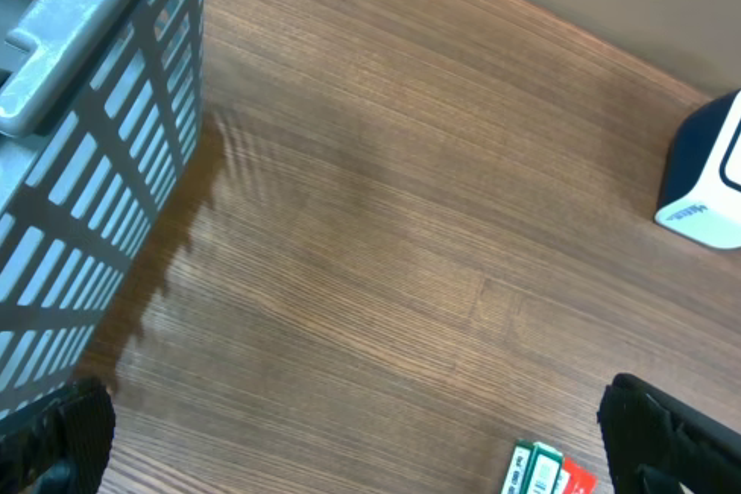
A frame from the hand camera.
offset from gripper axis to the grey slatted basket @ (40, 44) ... Left: 7.0 cm and up: 6.1 cm.
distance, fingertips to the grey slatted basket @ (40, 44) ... 10.3 cm.
